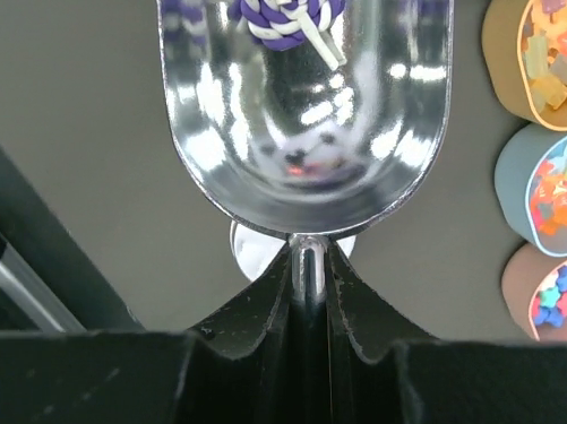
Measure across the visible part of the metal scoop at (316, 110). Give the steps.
Real size ~ 6.1 cm
Edges: (169, 110), (447, 110)
Size in the image = 447 - 169 = 278 px
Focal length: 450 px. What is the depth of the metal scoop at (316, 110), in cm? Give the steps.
Depth = focal length * real size / size in the image = 450 * 6.1 / 278 = 9.9 cm
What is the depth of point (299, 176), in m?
0.102
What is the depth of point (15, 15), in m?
0.213
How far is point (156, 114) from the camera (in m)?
0.250
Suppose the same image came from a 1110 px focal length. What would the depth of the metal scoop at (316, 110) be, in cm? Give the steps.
Depth = focal length * real size / size in the image = 1110 * 6.1 / 278 = 24.4 cm
